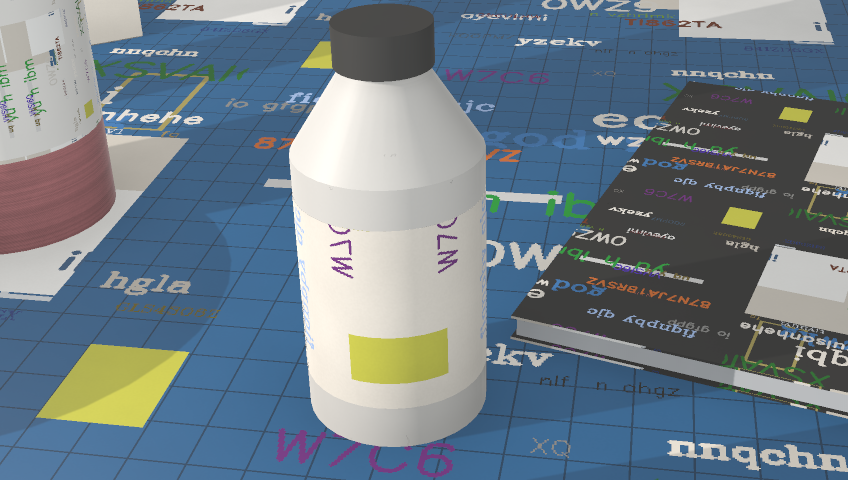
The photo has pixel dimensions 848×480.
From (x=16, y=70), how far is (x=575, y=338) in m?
0.239

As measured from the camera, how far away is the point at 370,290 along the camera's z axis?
0.352 metres

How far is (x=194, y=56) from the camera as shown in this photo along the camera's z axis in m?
0.699

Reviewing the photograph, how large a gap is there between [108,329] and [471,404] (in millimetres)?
146

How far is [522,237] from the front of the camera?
49.7 centimetres

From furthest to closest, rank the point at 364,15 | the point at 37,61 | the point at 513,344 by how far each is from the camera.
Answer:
the point at 37,61
the point at 513,344
the point at 364,15

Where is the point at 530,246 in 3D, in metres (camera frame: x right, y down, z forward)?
(0.044, 0.003, 0.490)

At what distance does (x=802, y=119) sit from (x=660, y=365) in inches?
8.42

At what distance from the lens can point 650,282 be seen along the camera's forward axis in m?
0.444

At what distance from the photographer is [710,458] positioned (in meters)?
0.370

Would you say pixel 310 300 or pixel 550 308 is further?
pixel 550 308

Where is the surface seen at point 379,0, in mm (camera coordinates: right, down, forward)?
(-29, -157, 783)

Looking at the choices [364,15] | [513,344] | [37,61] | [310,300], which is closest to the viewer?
[364,15]

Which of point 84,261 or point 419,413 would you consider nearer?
point 419,413

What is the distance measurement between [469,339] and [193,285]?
0.470 ft

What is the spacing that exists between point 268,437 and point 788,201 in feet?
0.800

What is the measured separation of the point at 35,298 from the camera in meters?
0.465

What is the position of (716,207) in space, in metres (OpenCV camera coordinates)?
(0.121, -0.013, 0.494)

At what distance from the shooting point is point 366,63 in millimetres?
333

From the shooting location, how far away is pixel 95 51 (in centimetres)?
71.2

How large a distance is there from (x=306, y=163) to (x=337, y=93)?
0.022 meters

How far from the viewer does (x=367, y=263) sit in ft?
1.139

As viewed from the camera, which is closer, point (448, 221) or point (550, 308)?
point (448, 221)
